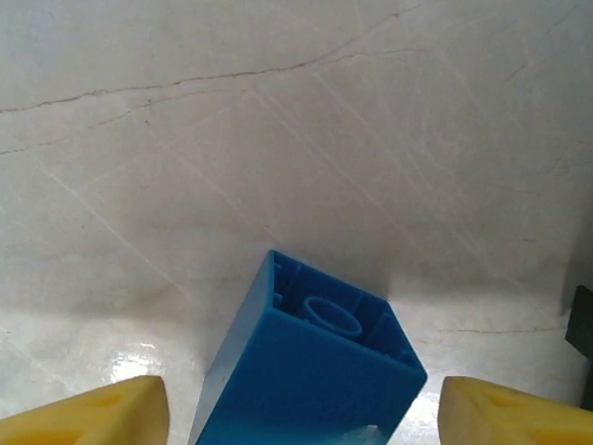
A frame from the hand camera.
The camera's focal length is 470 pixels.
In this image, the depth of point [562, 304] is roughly 113mm.
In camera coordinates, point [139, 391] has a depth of 81mm.
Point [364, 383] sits 80mm from the camera.
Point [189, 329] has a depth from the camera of 111mm.
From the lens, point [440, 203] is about 105mm away.
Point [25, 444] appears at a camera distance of 70mm.
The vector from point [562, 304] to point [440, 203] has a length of 42mm.
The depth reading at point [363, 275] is 109mm.
